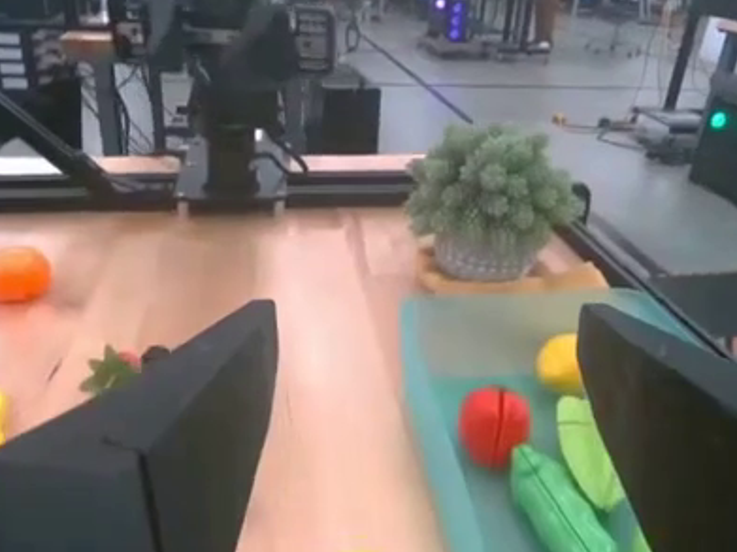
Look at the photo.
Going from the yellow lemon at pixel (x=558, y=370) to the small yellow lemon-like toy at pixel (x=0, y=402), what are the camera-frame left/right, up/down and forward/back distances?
left by 37.1 cm, down by 1.6 cm and back by 2.5 cm
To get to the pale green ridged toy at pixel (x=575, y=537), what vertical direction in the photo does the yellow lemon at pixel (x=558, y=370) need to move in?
down
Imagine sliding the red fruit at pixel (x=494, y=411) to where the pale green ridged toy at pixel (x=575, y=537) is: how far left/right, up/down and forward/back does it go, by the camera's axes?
right by 2.7 cm, down by 4.5 cm and back by 6.4 cm
